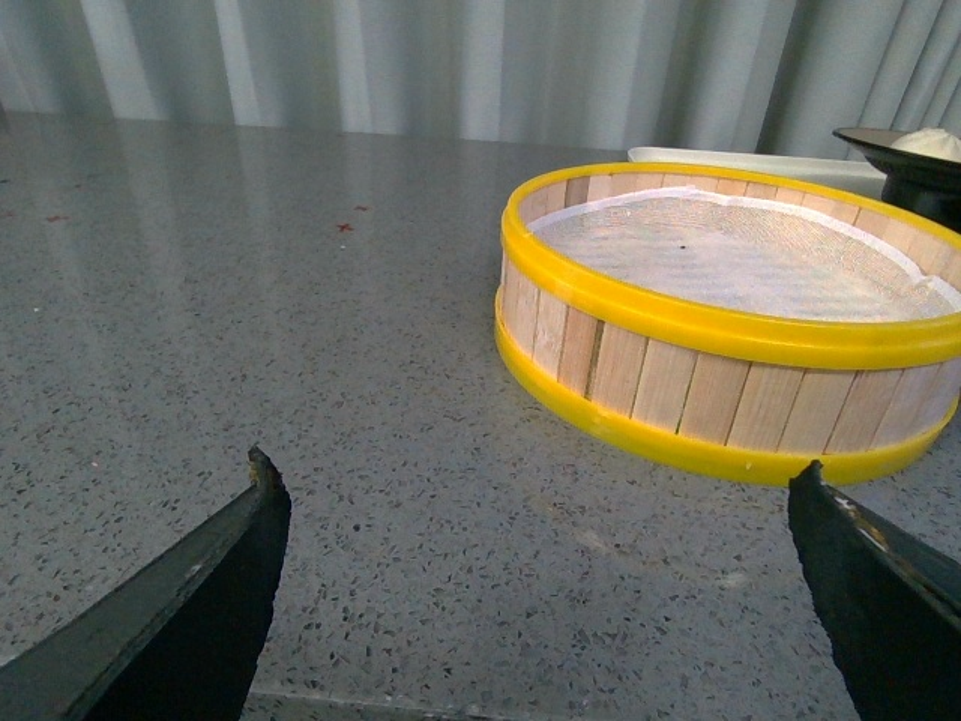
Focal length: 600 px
Left/right offset of the yellow-rimmed wooden steamer basket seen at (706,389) with respect to the end effector? A rough figure will do.
7 cm right
What is the remaining forward travel for the fingers to reach the yellow-rimmed wooden steamer basket? A rough figure will do.
10 cm
